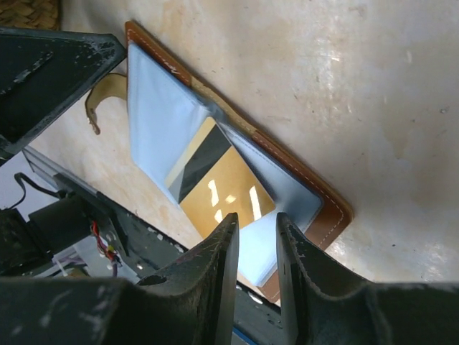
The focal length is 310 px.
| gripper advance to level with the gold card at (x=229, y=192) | 2 cm |
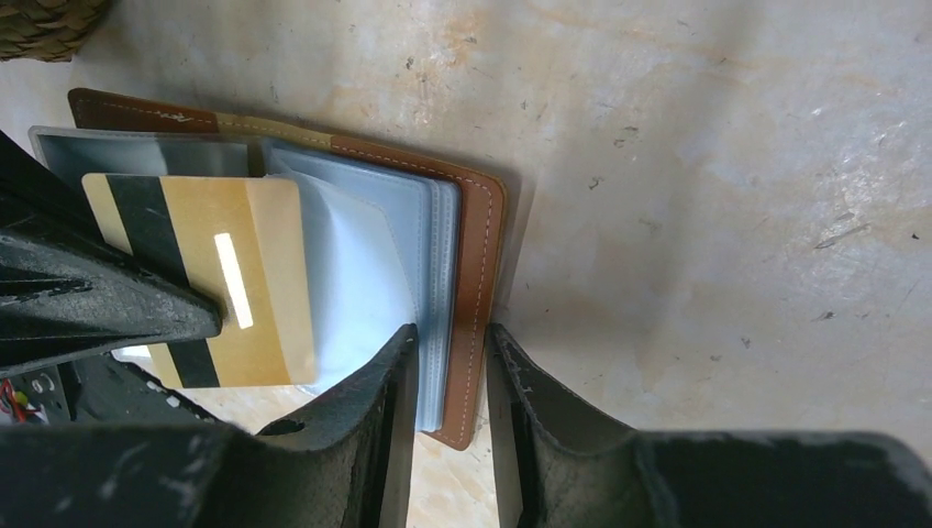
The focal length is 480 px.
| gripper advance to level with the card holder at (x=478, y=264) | 1 cm |
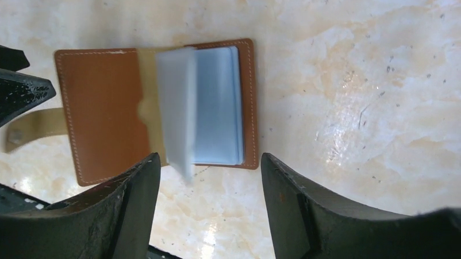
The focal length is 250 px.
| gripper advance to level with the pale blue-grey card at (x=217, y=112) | 5 cm |
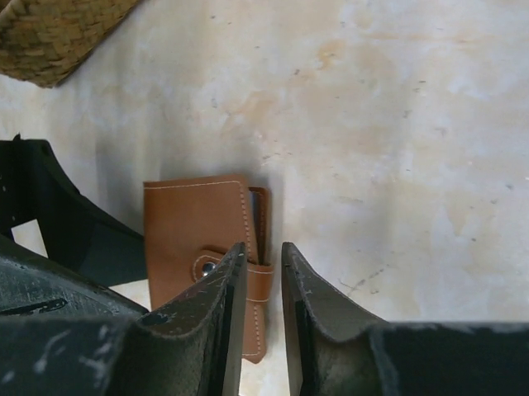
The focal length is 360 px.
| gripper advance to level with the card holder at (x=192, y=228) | 4 cm |
